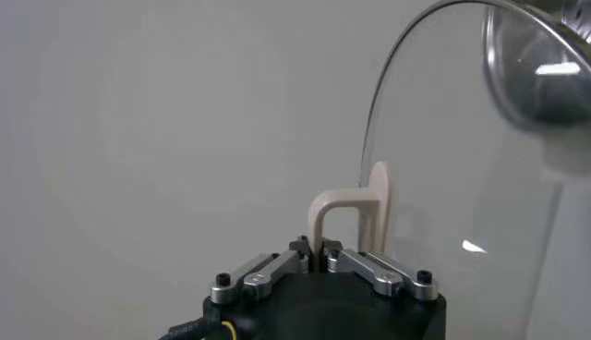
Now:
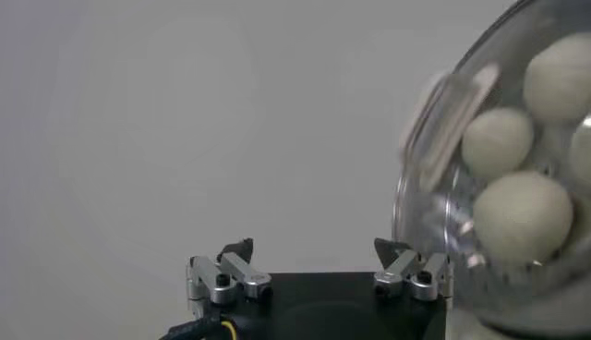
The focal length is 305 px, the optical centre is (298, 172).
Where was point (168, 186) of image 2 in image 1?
[236, 149]
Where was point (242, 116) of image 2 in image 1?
[283, 53]
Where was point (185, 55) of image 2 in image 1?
[208, 13]
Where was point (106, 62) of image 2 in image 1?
[144, 51]
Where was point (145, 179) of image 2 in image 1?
[214, 150]
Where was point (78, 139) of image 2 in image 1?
[146, 132]
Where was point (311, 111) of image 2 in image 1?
[353, 18]
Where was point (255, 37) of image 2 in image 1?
out of view
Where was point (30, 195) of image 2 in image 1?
[129, 195]
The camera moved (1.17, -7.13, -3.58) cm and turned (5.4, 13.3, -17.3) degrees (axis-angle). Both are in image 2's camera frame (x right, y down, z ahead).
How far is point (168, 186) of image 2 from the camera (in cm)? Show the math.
Same point in image 1: (236, 149)
Lens distortion: small
With the camera's turn undone = (236, 149) rotated by (-5.4, -13.3, 17.3) degrees = (165, 147)
Parallax in y = 147 - 186 = -39 px
Pixels from centre = 147 - 172 = -25 px
Depth = (focal length · move down - pixels from centre · move ahead) / parallax = (305 · (-7.13) - (-25) · (-3.58)) / (-39) = (-2174.65 - 89.5) / (-39) = -2264.15 / (-39) = 58.1 cm
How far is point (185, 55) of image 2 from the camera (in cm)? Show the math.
Same point in image 1: (208, 13)
Lens distortion: small
With the camera's turn undone = (208, 13) rotated by (-5.4, -13.3, 17.3) degrees = (183, 6)
Parallax in y = 6 - 55 = -49 px
Pixels from centre = 6 - 172 = -166 px
Depth = (focal length · move down - pixels from centre · move ahead) / parallax = (305 · (-7.13) - (-166) · (-3.58)) / (-49) = (-2174.65 - 594.28) / (-49) = -2768.93 / (-49) = 56.5 cm
